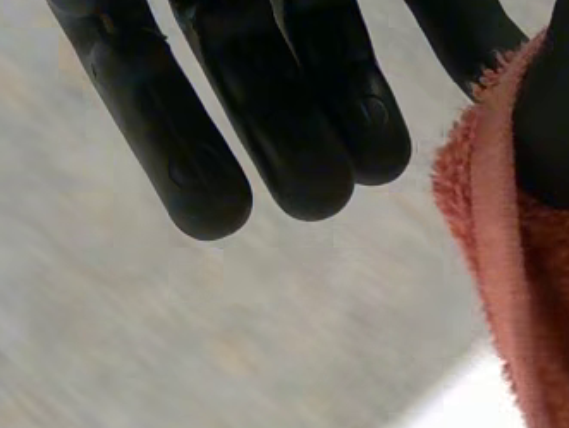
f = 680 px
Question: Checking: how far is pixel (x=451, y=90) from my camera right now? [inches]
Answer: 23.6 in, roughly.

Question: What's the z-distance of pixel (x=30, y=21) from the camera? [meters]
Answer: The camera is 0.576 m from pixel (x=30, y=21).

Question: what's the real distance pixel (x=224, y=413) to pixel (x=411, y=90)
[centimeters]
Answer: Roughly 32.9 cm in a straight line.

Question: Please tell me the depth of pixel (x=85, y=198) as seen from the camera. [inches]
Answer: The camera is 23.0 in from pixel (x=85, y=198).

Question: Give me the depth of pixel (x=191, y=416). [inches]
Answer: About 23.5 in from the camera.

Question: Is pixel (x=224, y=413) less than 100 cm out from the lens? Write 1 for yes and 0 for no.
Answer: 1

